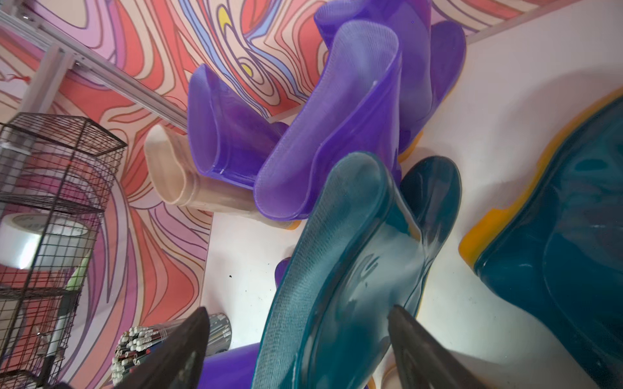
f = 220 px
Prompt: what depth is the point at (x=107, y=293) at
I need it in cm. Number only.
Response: 46.1

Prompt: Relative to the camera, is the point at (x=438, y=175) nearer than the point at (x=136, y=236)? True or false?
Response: true

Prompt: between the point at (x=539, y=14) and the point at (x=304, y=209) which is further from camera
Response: point at (x=539, y=14)

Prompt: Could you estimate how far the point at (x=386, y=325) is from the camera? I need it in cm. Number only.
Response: 19.0

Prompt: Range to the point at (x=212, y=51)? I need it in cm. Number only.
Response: 46.4

